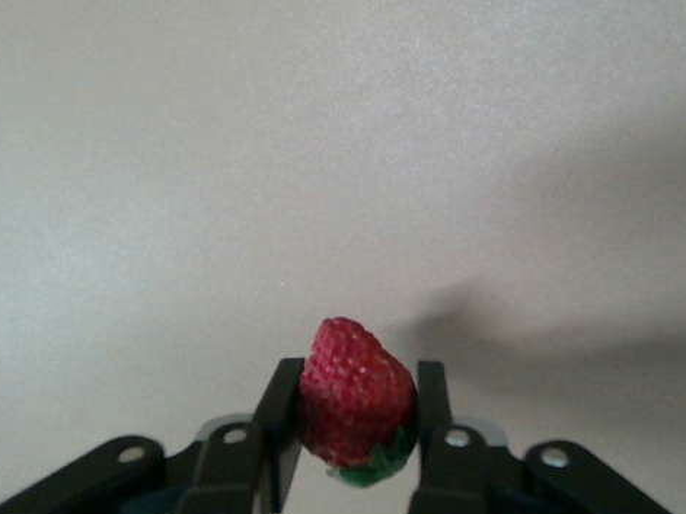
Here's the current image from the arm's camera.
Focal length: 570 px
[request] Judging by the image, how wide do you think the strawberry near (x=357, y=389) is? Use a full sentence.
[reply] For the strawberry near (x=357, y=389), the width is 2.7 centimetres.
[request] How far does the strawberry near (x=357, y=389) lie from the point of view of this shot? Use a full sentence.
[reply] Looking through the camera, the strawberry near (x=357, y=389) is about 12.9 centimetres away.
